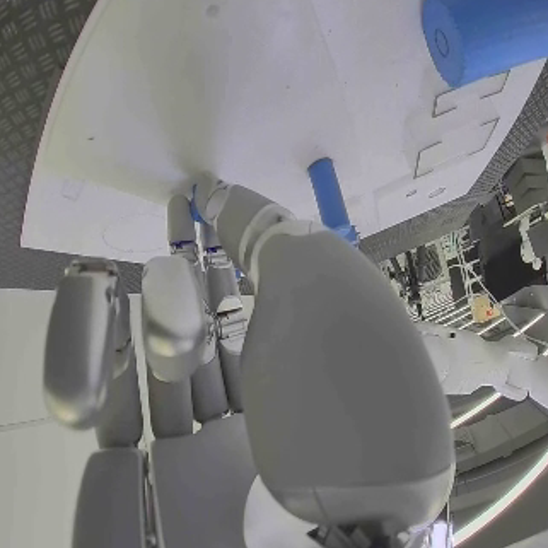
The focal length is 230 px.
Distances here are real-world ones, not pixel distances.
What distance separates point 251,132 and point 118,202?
0.094 meters

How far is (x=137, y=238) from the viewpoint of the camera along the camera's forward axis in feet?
0.572

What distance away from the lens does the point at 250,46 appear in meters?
0.068

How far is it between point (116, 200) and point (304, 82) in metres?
0.124

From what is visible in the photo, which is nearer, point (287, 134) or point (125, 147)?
point (125, 147)

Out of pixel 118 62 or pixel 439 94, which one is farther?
pixel 439 94

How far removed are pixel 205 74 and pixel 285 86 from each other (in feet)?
0.115

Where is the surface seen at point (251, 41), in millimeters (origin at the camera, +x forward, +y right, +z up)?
(67, -8, 67)

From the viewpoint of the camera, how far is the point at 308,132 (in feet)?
0.385

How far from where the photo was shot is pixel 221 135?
103 millimetres

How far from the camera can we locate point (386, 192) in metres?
0.206

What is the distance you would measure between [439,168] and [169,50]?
22.7 centimetres

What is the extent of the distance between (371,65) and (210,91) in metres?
0.073

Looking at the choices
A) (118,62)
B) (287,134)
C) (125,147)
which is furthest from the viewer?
(287,134)

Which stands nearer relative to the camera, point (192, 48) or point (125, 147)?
point (192, 48)

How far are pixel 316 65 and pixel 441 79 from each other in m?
0.076

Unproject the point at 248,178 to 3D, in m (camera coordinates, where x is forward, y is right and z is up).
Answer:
(0.142, -0.016, 0.049)

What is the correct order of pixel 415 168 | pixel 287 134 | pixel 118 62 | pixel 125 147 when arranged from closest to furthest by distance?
pixel 118 62, pixel 125 147, pixel 287 134, pixel 415 168

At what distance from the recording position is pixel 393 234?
38.2cm

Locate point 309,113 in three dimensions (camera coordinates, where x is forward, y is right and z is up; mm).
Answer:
(105, 18, 65)

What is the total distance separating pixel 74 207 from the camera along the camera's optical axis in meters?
0.113

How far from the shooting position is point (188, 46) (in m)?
0.061

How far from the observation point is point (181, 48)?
0.198 feet
